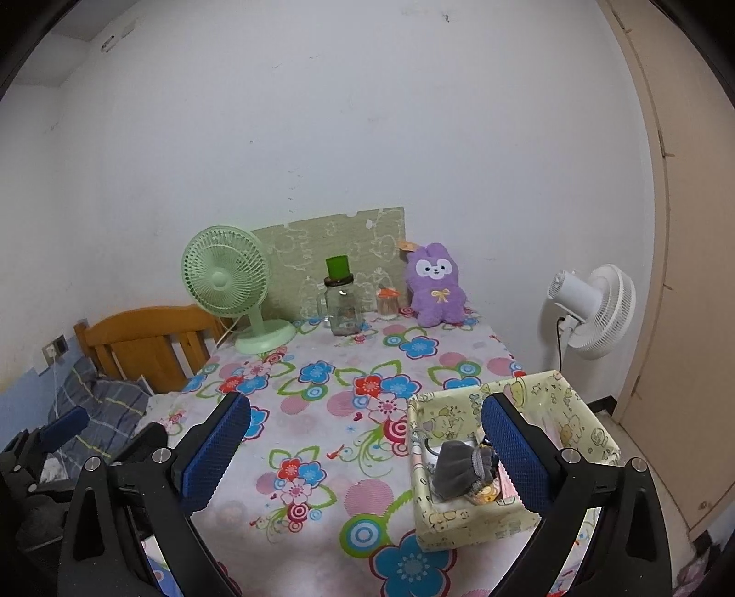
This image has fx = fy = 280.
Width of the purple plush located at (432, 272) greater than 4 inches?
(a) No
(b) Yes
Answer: (b) Yes
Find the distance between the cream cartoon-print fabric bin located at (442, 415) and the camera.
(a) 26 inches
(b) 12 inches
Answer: (b) 12 inches
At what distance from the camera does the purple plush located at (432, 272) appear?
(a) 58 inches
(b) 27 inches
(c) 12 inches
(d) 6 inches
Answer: (b) 27 inches
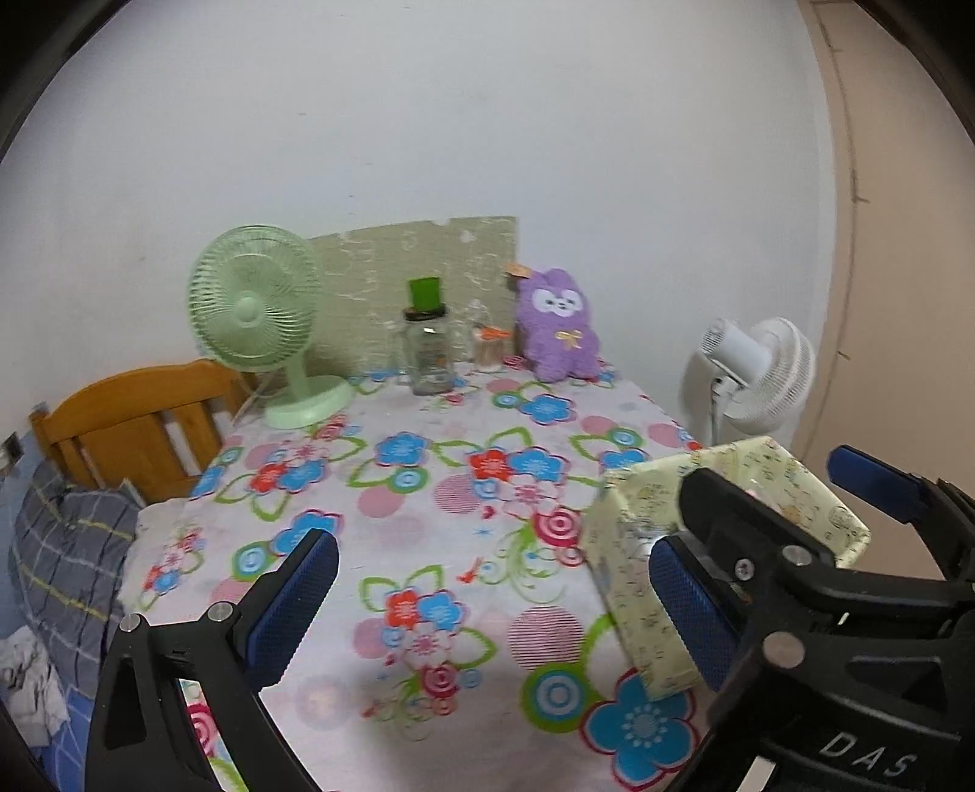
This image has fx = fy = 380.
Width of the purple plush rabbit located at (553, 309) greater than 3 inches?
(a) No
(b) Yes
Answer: (b) Yes
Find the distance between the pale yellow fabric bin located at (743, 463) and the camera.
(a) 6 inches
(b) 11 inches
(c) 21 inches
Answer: (b) 11 inches
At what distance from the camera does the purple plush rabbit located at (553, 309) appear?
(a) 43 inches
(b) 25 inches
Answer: (b) 25 inches
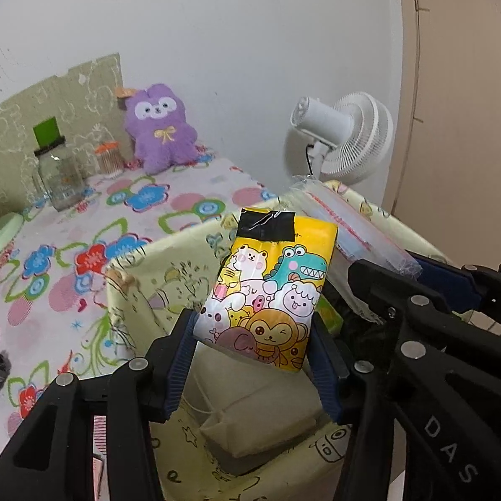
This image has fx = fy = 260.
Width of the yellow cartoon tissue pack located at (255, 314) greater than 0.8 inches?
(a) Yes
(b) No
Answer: (a) Yes
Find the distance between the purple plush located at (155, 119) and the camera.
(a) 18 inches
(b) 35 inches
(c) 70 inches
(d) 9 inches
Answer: (a) 18 inches
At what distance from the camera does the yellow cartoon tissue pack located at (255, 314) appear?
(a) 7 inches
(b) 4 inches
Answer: (b) 4 inches
